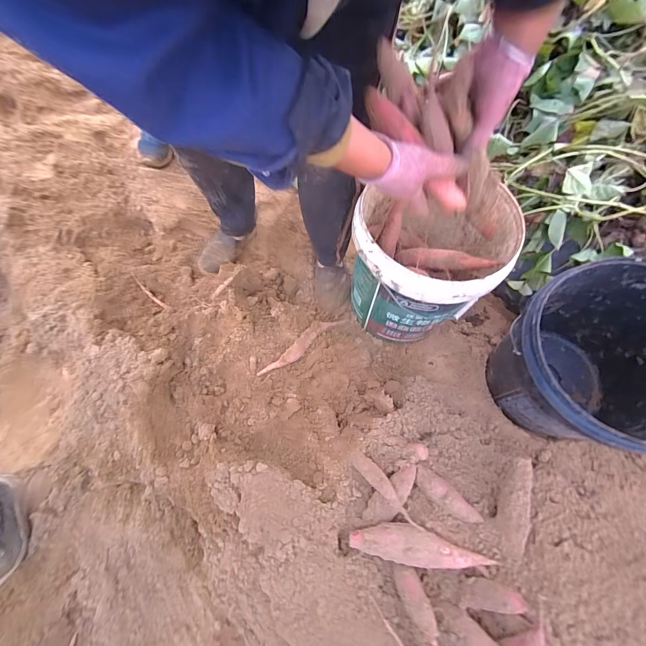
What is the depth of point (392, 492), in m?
0.587
